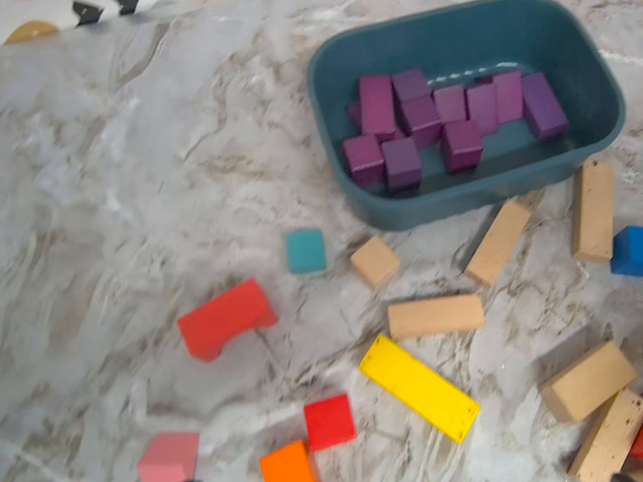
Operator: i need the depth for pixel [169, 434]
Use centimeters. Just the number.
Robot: 29.9
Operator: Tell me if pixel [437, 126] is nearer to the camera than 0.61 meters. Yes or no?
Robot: yes
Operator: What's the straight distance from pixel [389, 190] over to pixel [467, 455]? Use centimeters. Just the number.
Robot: 21.1
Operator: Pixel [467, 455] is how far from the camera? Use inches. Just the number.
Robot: 10.2
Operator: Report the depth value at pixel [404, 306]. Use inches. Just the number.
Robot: 11.6
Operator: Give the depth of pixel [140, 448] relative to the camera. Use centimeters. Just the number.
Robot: 30.0
